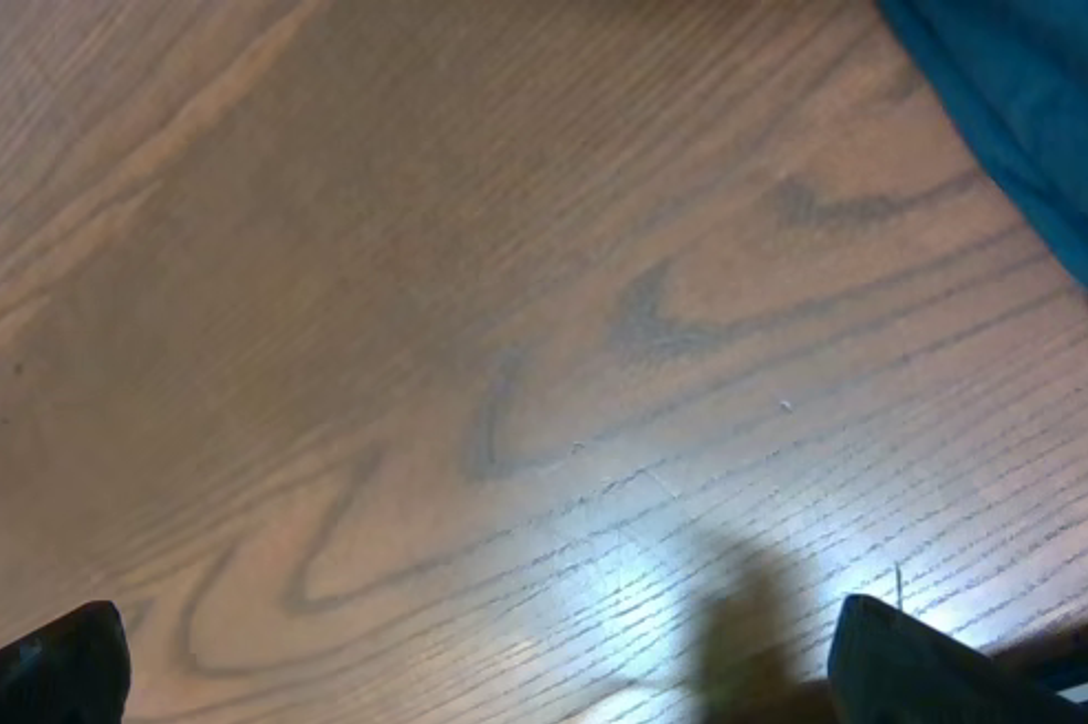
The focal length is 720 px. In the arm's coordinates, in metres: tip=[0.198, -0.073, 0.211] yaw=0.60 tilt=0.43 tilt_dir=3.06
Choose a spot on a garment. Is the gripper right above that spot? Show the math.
Garment: at (1056, 73)
Going straight down, the gripper lands at: (653, 396)
Offset right in the picture ≈ 0.125 m
Offset up in the picture ≈ 0.116 m
Picture right, in the arm's axes = (cos(yaw), sin(yaw)) = (cos(0.60), sin(0.60)) = (0.825, 0.565)
Picture up, in the arm's axes = (-sin(yaw), cos(yaw)) = (-0.565, 0.825)
Move = offset right × picture right + offset up × picture up = 0.125 × (0.825, 0.565) + 0.116 × (-0.565, 0.825) = (0.038, 0.166) m
Goal = tip + move = (0.198, -0.073) + (0.038, 0.166) = (0.236, 0.093) m
Length of the move = √(0.038² + 0.166²) = 0.170 m
Lined up (within 0.02 m)? 0.170 ≥ 0.02, so no
